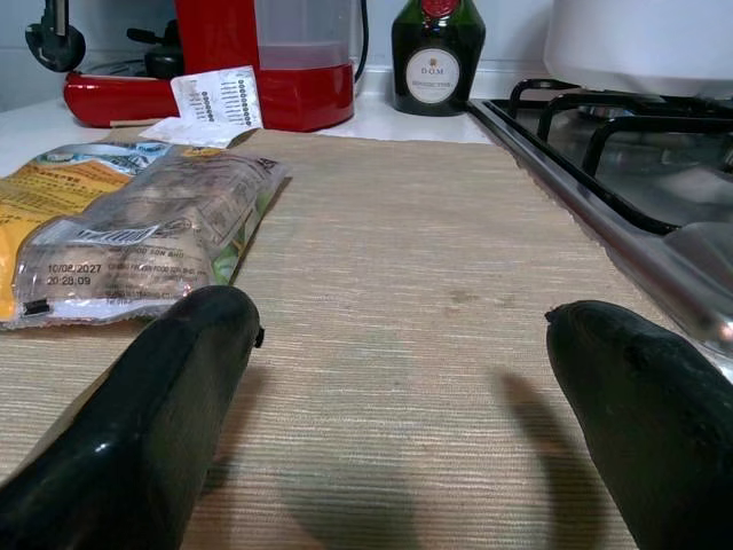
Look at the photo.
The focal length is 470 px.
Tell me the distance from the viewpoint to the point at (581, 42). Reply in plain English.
Judging by eye, the point at (581, 42) is 37.9 cm from the camera.
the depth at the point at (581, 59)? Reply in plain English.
The point at (581, 59) sits 38.1 cm from the camera.
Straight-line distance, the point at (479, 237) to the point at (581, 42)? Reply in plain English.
Measured point to point, the point at (479, 237) and the point at (581, 42) are 27.6 cm apart.
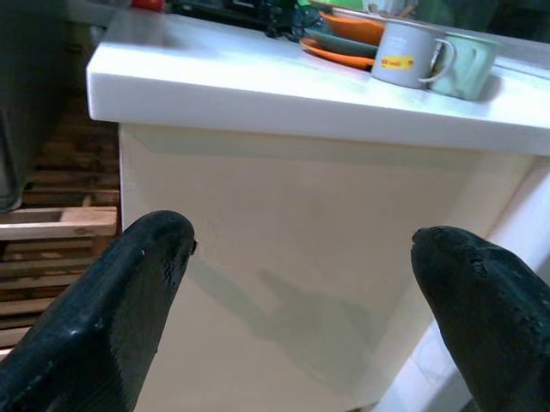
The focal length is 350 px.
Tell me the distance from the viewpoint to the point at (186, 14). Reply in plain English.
Judging by eye, the point at (186, 14) is 80.2 cm from the camera.
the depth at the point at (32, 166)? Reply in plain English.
The point at (32, 166) sits 41.7 cm from the camera.
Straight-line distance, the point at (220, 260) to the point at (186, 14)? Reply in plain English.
Measured point to point, the point at (220, 260) and the point at (186, 14) are 67.0 cm apart.
